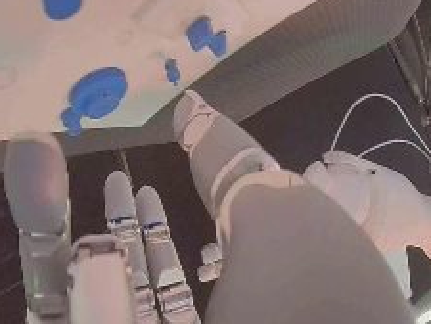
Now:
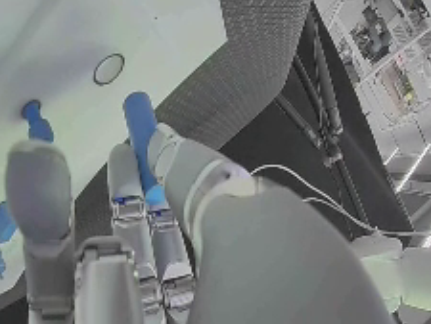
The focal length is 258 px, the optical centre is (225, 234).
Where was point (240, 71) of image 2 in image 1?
[378, 1]
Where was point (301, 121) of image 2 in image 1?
[408, 73]
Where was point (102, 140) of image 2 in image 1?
[277, 7]
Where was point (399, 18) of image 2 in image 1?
out of view
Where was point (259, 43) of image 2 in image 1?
out of view
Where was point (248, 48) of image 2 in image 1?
out of view
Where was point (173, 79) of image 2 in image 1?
out of view
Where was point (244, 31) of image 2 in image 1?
out of view
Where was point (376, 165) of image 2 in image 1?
out of view
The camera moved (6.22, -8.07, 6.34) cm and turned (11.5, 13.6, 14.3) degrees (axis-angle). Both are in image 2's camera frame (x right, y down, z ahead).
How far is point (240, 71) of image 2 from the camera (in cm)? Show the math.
In image 1: (378, 1)
Lens distortion: too large to triangulate
Depth by eye ~ 31.4 cm
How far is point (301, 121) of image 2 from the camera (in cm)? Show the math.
In image 1: (408, 73)
Lens distortion: too large to triangulate
Depth by eye ~ 63.7 cm
